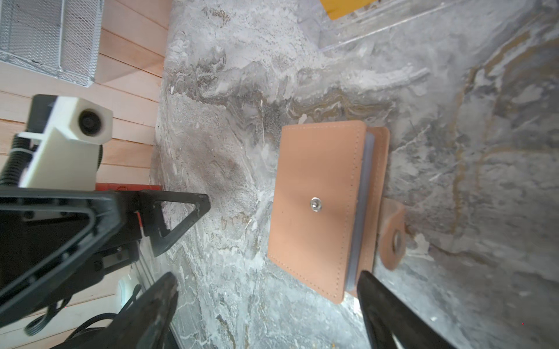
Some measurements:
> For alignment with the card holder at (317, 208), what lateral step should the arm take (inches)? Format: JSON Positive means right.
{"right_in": 1.4}
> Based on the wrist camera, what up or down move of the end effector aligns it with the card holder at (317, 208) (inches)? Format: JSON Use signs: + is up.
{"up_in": 0.3}
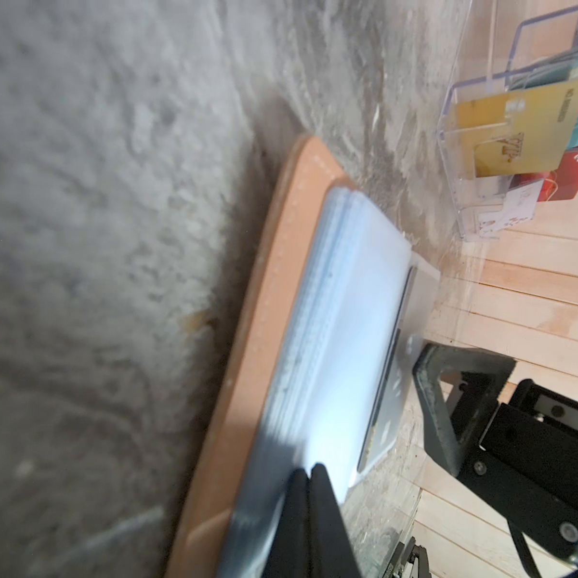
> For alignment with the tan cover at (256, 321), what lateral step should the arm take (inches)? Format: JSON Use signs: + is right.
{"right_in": -0.4}
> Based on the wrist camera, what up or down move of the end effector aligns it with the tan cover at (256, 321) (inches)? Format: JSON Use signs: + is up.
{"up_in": 2.1}
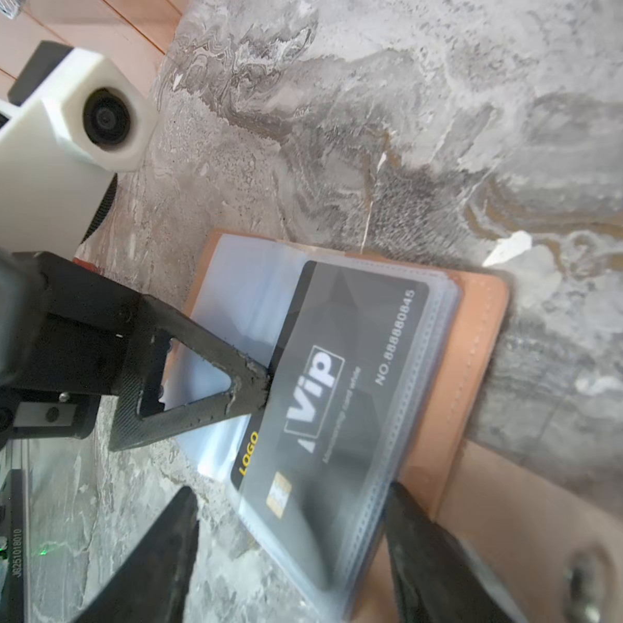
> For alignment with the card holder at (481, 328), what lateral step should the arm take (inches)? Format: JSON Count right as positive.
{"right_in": 2.1}
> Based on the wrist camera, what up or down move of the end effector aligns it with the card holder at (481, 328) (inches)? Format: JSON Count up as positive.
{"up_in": 1.6}
